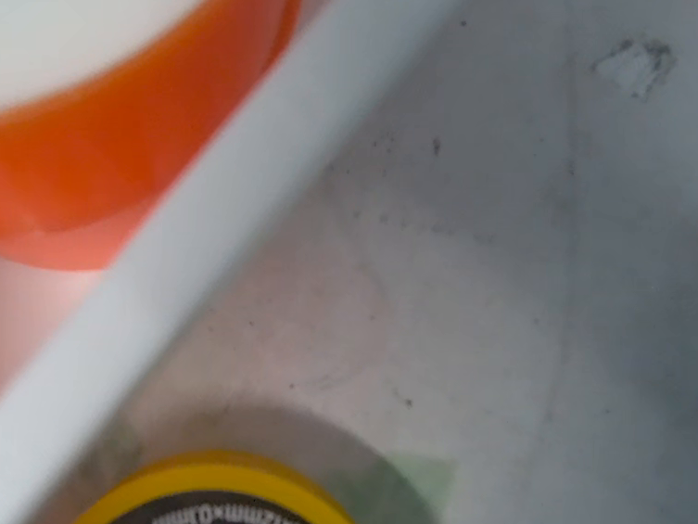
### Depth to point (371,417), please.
103 millimetres.

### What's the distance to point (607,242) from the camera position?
116 millimetres.

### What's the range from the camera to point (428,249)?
110 millimetres.

